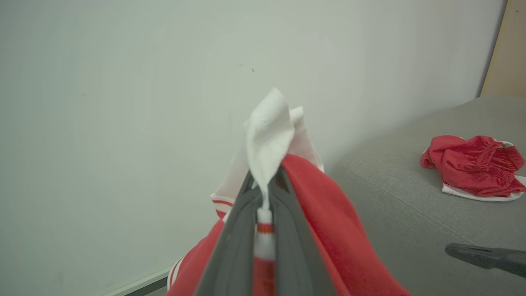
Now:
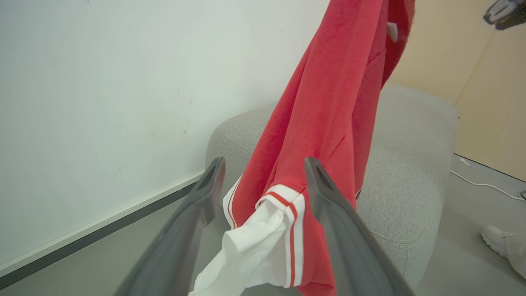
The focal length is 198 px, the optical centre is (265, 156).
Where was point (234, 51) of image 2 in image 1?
[350, 91]
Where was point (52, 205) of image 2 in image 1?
[210, 223]
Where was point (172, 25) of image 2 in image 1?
[304, 80]
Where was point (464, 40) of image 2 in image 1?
out of view
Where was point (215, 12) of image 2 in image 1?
[336, 62]
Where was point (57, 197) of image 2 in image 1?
[214, 217]
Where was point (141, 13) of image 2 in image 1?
[284, 76]
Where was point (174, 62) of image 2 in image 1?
[303, 108]
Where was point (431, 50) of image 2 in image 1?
out of view
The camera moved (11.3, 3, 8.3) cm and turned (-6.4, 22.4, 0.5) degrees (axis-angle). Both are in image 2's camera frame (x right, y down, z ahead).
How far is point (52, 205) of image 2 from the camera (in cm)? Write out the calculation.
In image 1: (210, 223)
Lens distortion: too large to triangulate
Depth by eye ≈ 43.4 cm
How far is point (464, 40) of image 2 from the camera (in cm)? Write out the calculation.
In image 1: out of view, so can't triangulate
Depth by eye ≈ 92.6 cm
